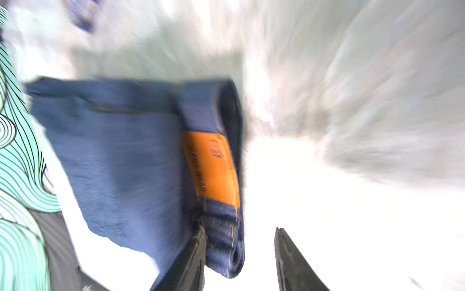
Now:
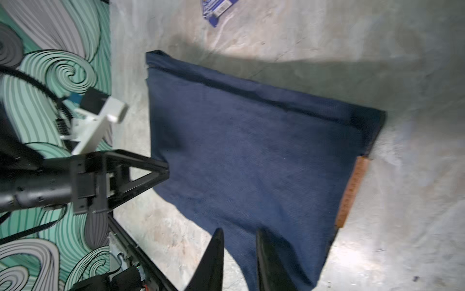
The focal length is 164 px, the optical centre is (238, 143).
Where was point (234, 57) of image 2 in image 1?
[118, 59]
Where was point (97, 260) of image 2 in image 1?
out of view
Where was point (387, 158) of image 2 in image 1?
[259, 114]
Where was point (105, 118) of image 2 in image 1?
moved
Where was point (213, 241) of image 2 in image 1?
on the gripper
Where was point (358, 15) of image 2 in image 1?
out of view
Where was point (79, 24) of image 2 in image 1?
out of view
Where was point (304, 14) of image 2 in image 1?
out of view
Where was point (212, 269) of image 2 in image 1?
on the gripper
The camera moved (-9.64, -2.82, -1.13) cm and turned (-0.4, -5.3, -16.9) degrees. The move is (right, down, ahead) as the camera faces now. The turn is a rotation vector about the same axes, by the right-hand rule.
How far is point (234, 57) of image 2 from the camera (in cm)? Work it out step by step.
Same point in image 1: (118, 59)
Lens distortion: small, but non-square pixels can throw off triangulation
Estimated depth ~ 24.0 cm
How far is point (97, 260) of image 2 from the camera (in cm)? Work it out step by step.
Same point in image 1: out of view, so can't triangulate
Estimated depth ~ 64.2 cm
